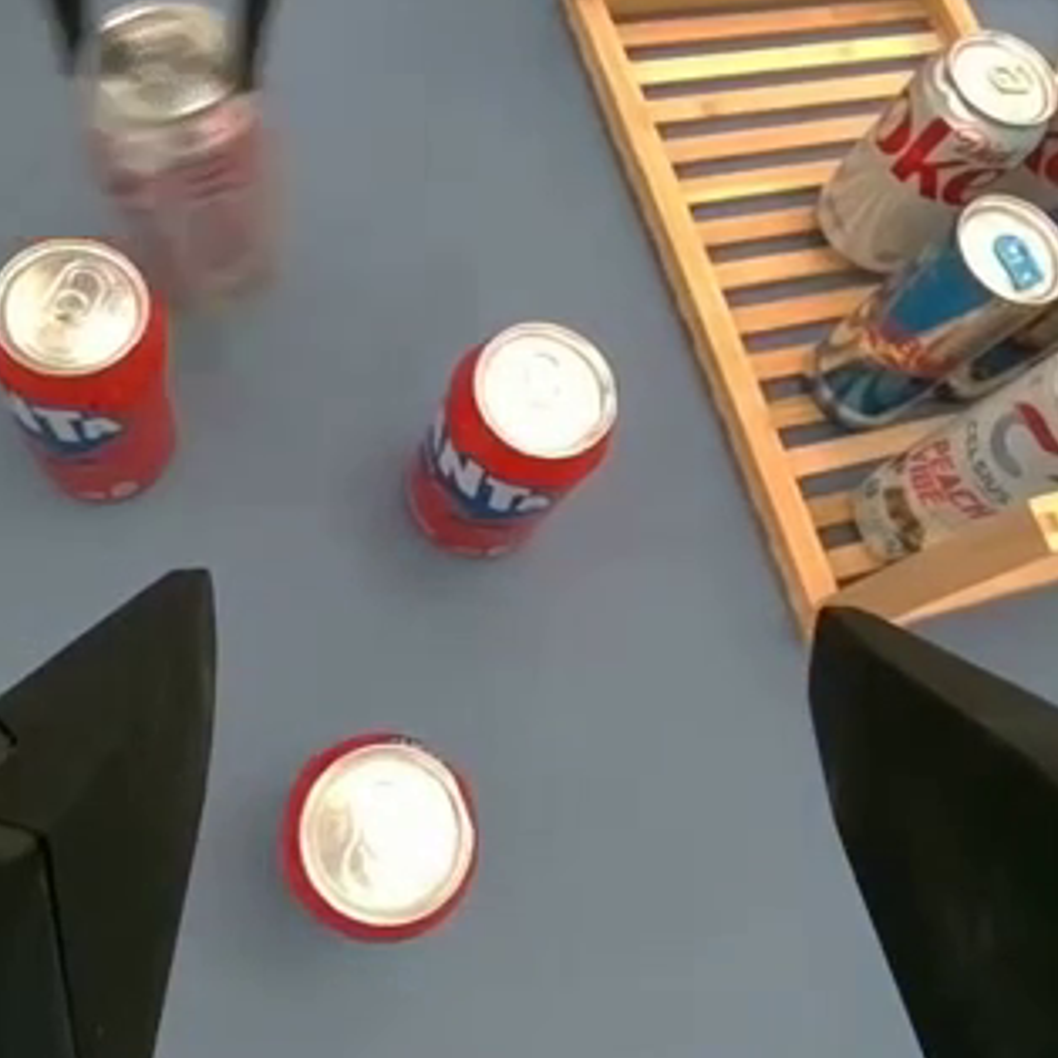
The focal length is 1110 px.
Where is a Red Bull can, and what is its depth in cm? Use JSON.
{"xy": [982, 284], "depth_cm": 44.1}
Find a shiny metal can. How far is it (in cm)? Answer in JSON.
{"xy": [958, 126], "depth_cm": 49.2}
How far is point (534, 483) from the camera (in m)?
0.41
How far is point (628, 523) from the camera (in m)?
0.52
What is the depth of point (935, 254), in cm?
45.8
